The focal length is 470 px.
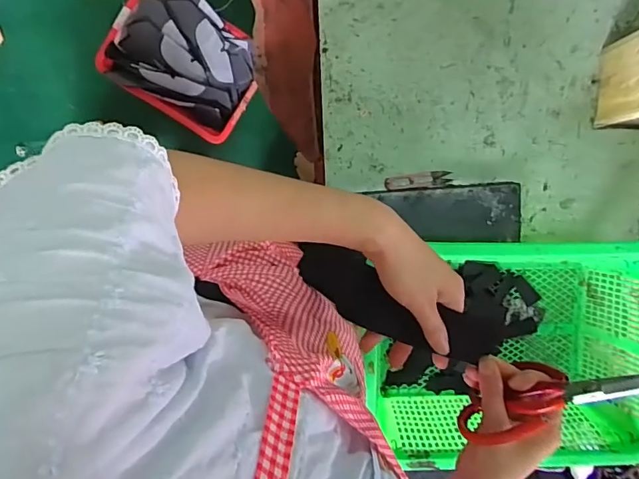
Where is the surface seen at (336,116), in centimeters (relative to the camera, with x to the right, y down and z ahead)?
(2.5, -18.5, 70.8)

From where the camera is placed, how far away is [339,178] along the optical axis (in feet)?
2.357

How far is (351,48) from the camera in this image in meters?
0.695

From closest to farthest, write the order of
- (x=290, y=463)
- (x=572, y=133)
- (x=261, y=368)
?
(x=290, y=463) → (x=261, y=368) → (x=572, y=133)

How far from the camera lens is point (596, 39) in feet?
2.338

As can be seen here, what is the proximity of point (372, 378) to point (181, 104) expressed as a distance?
1.036 m

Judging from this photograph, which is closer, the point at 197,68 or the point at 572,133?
the point at 572,133

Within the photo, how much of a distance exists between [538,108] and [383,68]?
0.810ft

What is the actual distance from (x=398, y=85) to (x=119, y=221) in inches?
22.98

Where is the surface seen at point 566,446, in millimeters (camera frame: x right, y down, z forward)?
(353, 295, 673)

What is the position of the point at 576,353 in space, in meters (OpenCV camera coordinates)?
(0.408, 0.181, 0.747)

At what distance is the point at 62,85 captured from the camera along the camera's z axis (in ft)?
4.704

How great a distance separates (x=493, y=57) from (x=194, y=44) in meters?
0.875

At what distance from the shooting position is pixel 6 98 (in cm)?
142.6

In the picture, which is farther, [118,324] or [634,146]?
[634,146]

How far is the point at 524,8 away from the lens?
0.698 m

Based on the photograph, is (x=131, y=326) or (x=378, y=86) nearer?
(x=131, y=326)

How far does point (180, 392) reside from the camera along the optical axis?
0.196 metres

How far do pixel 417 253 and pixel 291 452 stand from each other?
183 mm

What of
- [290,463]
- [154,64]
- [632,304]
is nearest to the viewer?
[290,463]

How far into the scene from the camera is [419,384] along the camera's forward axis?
73.8 cm

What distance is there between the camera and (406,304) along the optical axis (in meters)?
0.378
